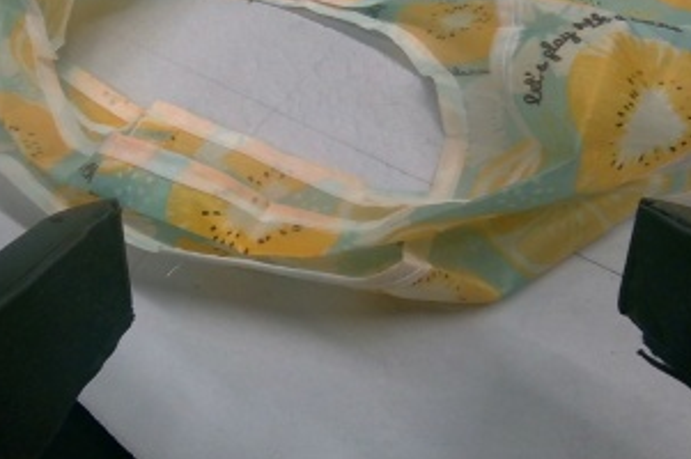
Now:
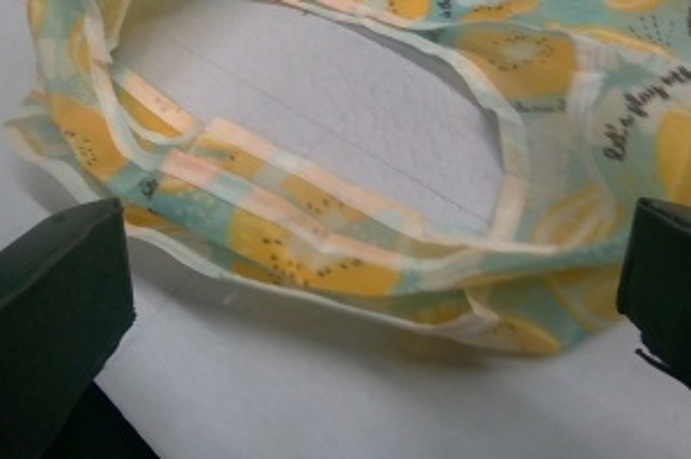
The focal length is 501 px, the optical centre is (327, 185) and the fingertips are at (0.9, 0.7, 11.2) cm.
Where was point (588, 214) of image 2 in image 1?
[520, 164]
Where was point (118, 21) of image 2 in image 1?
[63, 20]
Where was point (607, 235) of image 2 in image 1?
[530, 176]
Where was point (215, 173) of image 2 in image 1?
[154, 152]
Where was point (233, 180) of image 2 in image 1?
[171, 157]
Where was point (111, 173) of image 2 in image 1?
[54, 162]
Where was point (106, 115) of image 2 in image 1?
[53, 110]
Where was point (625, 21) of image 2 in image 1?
out of view
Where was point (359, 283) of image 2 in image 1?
[298, 246]
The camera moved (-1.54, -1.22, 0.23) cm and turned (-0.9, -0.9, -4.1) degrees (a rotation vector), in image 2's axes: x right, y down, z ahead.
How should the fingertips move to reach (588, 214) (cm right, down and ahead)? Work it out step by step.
Same point in image 1: (520, 164)
Lens distortion: small
Corrected for the turn = (520, 164) rotated by (0.9, 0.9, 4.1) degrees = (530, 170)
Parallax in x = 530 - 588 = -58 px
Pixels from centre = 530 - 327 = 203 px
Depth = (focal length * move right - pixels from centre * move ahead) / parallax = (501 * (-1.54) - 203 * 0.23) / (-58) = (-771.54 - 46.69) / (-58) = -818.23 / (-58) = 14.1 cm
Right of the camera = (x - centre x) * depth / focal length = (588 - 327) * 14.1 / 501 = 7.3 cm
Down from the camera = (y - centre y) * depth / focal length = (214 - 185) * 14.1 / 501 = 0.8 cm
From the fingertips = (right, down, depth) - fingertips = (7.3, 0.8, 14.1) - (0.9, 0.7, 11.2) = (6.4, 0.1, 2.9) cm
If I closed now, would that point be between the fingertips? no
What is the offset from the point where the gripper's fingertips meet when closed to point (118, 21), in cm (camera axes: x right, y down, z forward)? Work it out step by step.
Same point in image 1: (63, 20)
Lens distortion: small
Corrected for the turn = (63, 20) rotated by (0.9, 0.9, 4.1) degrees = (84, -6)
Parallax in x = 84 - 118 = -34 px
Pixels from centre = 84 - 327 = -243 px
Depth = (focal length * move right - pixels from centre * move ahead) / parallax = (501 * (-1.54) - (-243) * 0.23) / (-34) = (-771.54 - (-55.89)) / (-34) = -715.65 / (-34) = 21.0 cm
Right of the camera = (x - centre x) * depth / focal length = (118 - 327) * 21.0 / 501 = -8.8 cm
Down from the camera = (y - centre y) * depth / focal length = (21 - 185) * 21.0 / 501 = -6.9 cm
From the fingertips = (right, down, depth) - fingertips = (-8.8, -6.9, 21.0) - (0.9, 0.7, 11.2) = (-9.7, -7.6, 9.8) cm
If I closed now, would that point be between the fingertips? no
